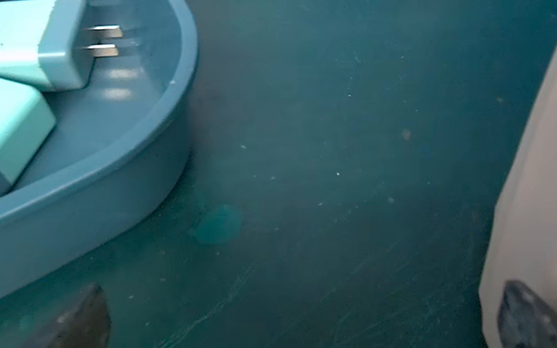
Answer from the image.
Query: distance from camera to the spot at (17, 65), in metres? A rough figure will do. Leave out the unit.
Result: 0.20
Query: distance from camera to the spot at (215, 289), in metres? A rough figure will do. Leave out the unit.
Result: 0.18
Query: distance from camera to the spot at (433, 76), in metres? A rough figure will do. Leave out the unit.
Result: 0.23
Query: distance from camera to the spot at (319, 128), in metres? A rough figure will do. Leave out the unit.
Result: 0.21
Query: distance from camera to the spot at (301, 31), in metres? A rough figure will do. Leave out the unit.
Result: 0.25
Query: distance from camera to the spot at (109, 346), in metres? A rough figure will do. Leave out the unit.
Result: 0.17
